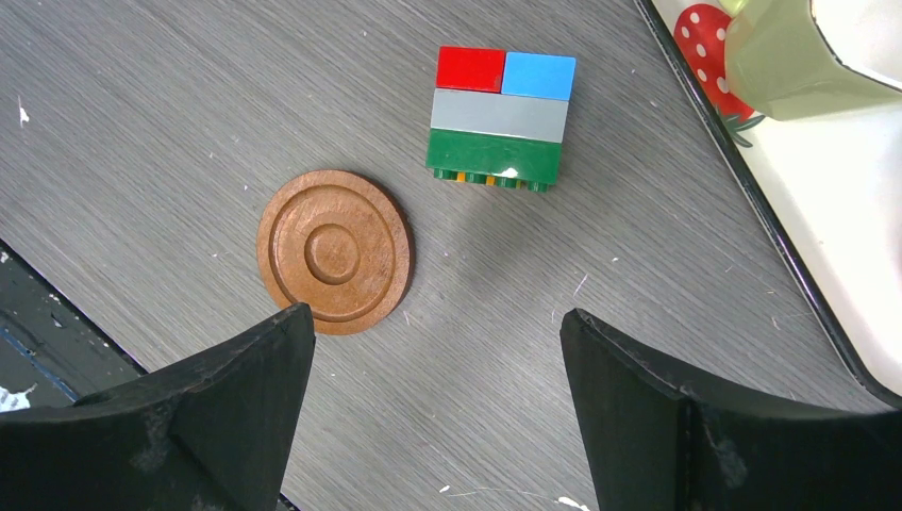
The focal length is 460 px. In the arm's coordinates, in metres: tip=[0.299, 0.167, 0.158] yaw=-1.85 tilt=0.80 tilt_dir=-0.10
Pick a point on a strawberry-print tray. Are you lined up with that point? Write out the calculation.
Strawberry-print tray: pixel (816, 169)
Going straight down, the gripper lands at: (483, 269)
Error right in the picture ≈ 0.180 m
Error up in the picture ≈ 0.058 m
Picture right, in the arm's axes = (cos(yaw), sin(yaw)) = (cos(-1.85), sin(-1.85)) = (-0.276, -0.961)
Picture up, in the arm's axes = (-sin(yaw), cos(yaw)) = (0.961, -0.276)
Move = error right * picture right + error up * picture up = 0.180 * (-0.276, -0.961) + 0.058 * (0.961, -0.276) = (0.006, -0.189) m
New position = tip + move = (0.299, 0.167) + (0.006, -0.189) = (0.305, -0.022) m
Distance to move = sqrt(0.006^2 + (-0.189)^2) = 0.189 m
Lined up (within 0.02 m)? 0.189 >= 0.02, so no
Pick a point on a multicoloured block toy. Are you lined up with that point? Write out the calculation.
Multicoloured block toy: pixel (502, 89)
Going straight down, the gripper lands at: (483, 269)
Error right in the picture ≈ 0.015 m
Error up in the picture ≈ 0.092 m
Picture right, in the arm's axes = (cos(yaw), sin(yaw)) = (cos(-1.85), sin(-1.85)) = (-0.276, -0.961)
Picture up, in the arm's axes = (-sin(yaw), cos(yaw)) = (0.961, -0.276)
Move = error right * picture right + error up * picture up = 0.015 * (-0.276, -0.961) + 0.092 * (0.961, -0.276) = (0.084, -0.040) m
New position = tip + move = (0.299, 0.167) + (0.084, -0.040) = (0.383, 0.127) m
Distance to move = sqrt(0.084^2 + (-0.040)^2) = 0.093 m
Lined up (within 0.02 m)? 0.093 >= 0.02, so no
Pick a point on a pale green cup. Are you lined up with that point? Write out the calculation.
Pale green cup: pixel (813, 48)
Going straight down, the gripper lands at: (483, 269)
Error right in the picture ≈ 0.121 m
Error up in the picture ≈ 0.088 m
Picture right, in the arm's axes = (cos(yaw), sin(yaw)) = (cos(-1.85), sin(-1.85)) = (-0.276, -0.961)
Picture up, in the arm's axes = (-sin(yaw), cos(yaw)) = (0.961, -0.276)
Move = error right * picture right + error up * picture up = 0.121 * (-0.276, -0.961) + 0.088 * (0.961, -0.276) = (0.051, -0.141) m
New position = tip + move = (0.299, 0.167) + (0.051, -0.141) = (0.350, 0.026) m
Distance to move = sqrt(0.051^2 + (-0.141)^2) = 0.150 m
Lined up (within 0.02 m)? 0.150 >= 0.02, so no
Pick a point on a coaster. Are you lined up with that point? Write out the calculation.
Coaster: pixel (333, 234)
Going straight down, the gripper lands at: (483, 269)
Error right in the picture ≈ -0.099 m
Error up in the picture ≈ 0.023 m
Picture right, in the arm's axes = (cos(yaw), sin(yaw)) = (cos(-1.85), sin(-1.85)) = (-0.276, -0.961)
Picture up, in the arm's axes = (-sin(yaw), cos(yaw)) = (0.961, -0.276)
Move = error right * picture right + error up * picture up = -0.099 * (-0.276, -0.961) + 0.023 * (0.961, -0.276) = (0.049, 0.089) m
New position = tip + move = (0.299, 0.167) + (0.049, 0.089) = (0.348, 0.256) m
Distance to move = sqrt(0.049^2 + 0.089^2) = 0.102 m
Lined up (within 0.02 m)? 0.102 >= 0.02, so no
